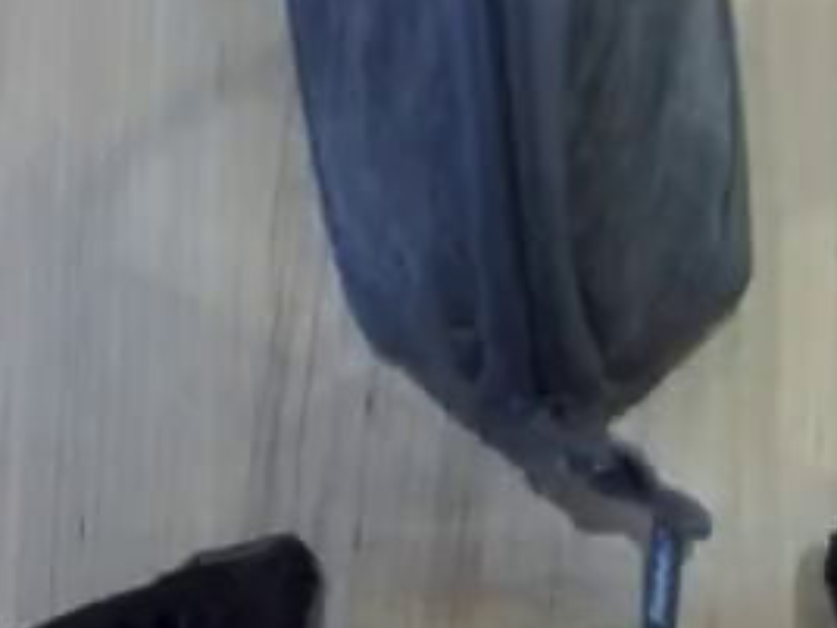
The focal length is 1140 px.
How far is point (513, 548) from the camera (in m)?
0.222
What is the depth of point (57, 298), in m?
0.216
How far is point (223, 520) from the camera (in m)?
0.216
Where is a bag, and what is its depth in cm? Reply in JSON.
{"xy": [520, 64], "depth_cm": 13.8}
